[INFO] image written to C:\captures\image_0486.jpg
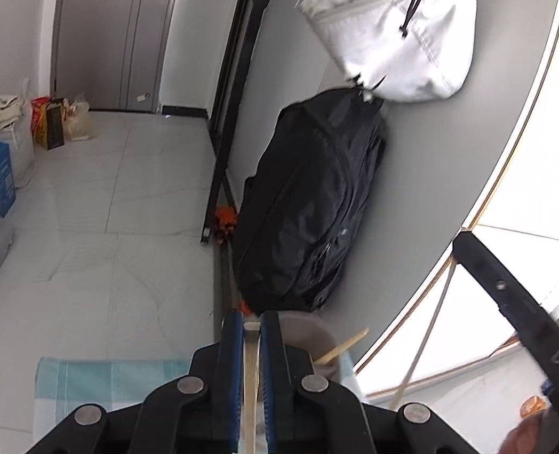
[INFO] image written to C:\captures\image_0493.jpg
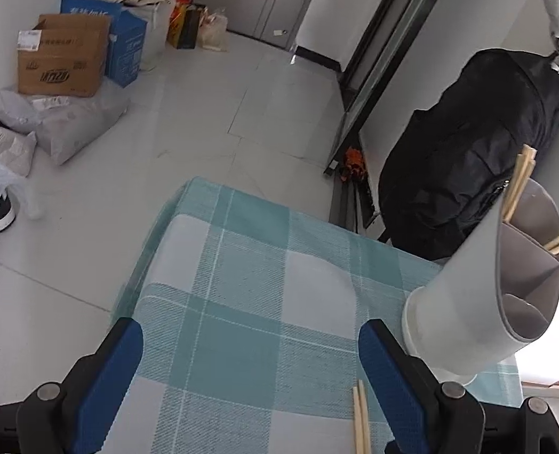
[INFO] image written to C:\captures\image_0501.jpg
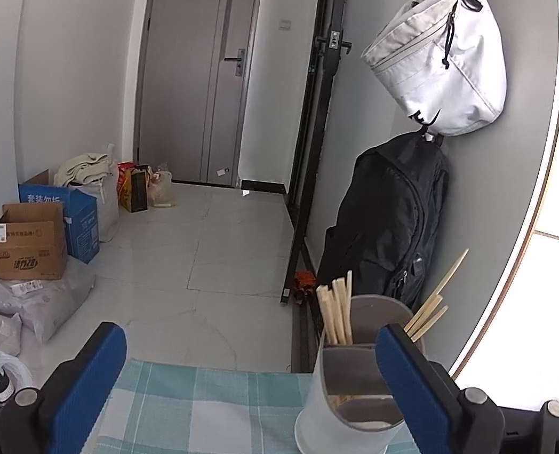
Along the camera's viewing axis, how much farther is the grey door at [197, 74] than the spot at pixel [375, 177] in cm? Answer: Close to 165.2 cm.
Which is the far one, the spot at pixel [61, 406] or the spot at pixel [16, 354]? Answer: the spot at pixel [16, 354]
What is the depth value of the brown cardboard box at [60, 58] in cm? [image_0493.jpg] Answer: I'd say 68.4 cm.
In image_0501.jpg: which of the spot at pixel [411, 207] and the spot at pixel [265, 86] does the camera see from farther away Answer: The more distant is the spot at pixel [265, 86].
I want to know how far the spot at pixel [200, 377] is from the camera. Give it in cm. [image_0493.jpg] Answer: Its depth is about 19.4 cm.
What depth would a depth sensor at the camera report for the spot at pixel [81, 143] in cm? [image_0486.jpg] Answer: Its depth is about 160.8 cm.
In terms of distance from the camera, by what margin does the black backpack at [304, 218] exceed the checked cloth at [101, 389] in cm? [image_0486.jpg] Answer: Close to 18.4 cm.
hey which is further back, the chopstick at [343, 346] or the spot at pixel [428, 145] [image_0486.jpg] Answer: the spot at pixel [428, 145]
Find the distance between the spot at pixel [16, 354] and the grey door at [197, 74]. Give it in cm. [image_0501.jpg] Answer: I get 218.8 cm.
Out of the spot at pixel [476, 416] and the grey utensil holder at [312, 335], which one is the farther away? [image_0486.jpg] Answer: I'd go with the spot at pixel [476, 416].
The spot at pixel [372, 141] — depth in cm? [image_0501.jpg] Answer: The depth is 97.0 cm.
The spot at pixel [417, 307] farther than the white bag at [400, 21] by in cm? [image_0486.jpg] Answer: Something like 18.1 cm.
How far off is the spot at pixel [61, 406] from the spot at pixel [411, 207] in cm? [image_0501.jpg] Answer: Estimated: 52.6 cm.
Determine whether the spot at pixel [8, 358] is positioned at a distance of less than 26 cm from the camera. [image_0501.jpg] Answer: No.
